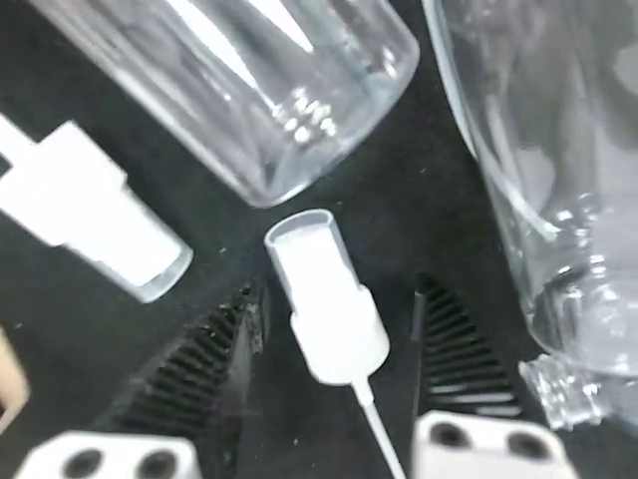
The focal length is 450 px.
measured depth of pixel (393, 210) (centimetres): 12
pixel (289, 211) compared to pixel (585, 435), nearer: pixel (289, 211)
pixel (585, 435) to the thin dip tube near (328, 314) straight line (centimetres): 12
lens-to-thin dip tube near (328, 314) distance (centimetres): 12
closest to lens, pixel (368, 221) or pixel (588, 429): pixel (368, 221)
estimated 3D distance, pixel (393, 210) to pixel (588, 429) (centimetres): 12
